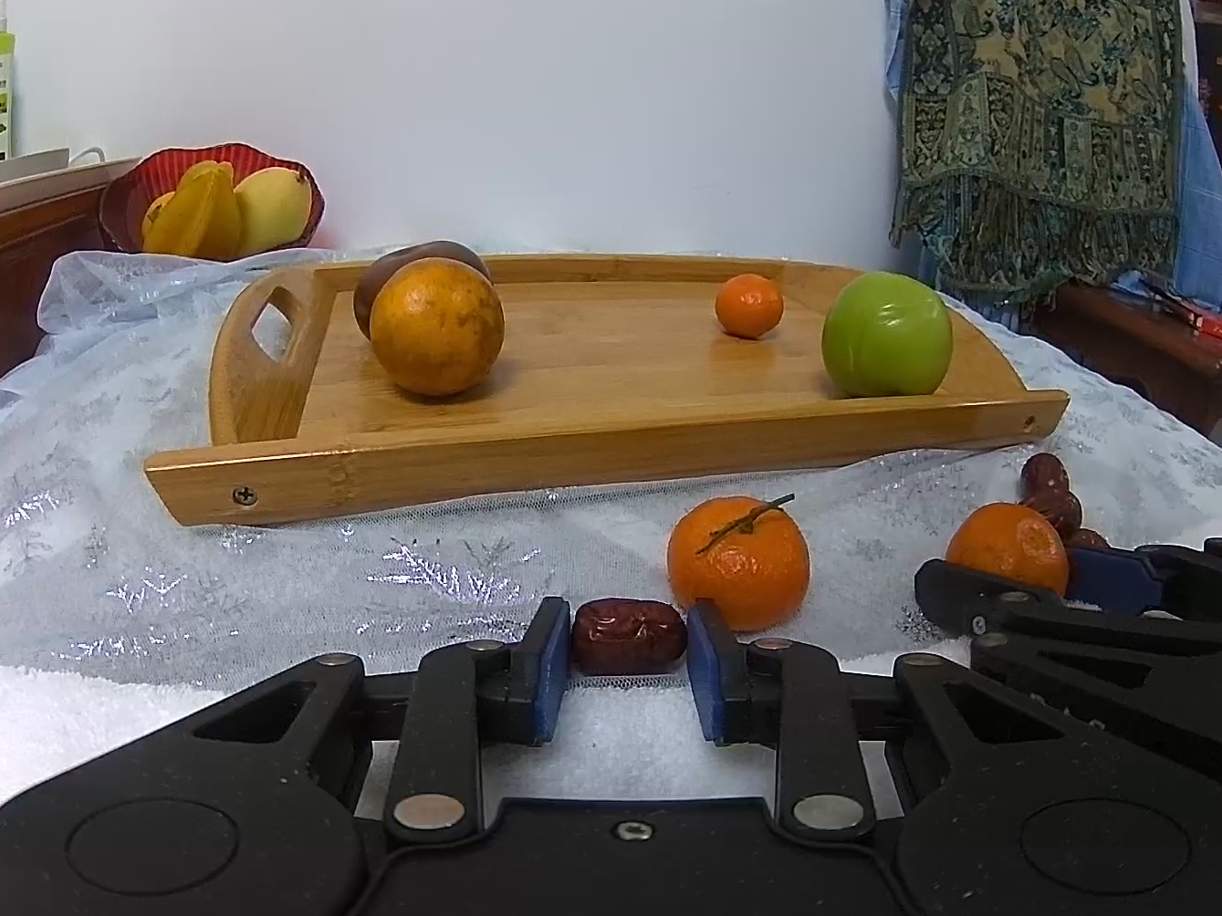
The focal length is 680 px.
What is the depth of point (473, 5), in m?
0.62
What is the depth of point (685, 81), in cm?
71.8
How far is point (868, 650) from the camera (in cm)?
17.6
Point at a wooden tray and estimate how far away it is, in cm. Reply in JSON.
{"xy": [618, 375], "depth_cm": 30.1}
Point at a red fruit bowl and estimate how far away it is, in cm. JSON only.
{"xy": [136, 190], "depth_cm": 47.7}
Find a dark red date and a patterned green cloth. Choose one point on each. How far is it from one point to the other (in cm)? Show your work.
Dark red date: at (618, 634), depth ~ 14.6 cm
Patterned green cloth: at (1044, 66), depth ~ 70.4 cm
Gap in the image plane ~ 80.8 cm
Depth gap = 70.4 - 14.6 = 55.8 cm
Distance = sqrt(gap in the image plane**2 + depth gap**2) = sqrt(80.8**2 + 55.8**2) = 98.2 cm
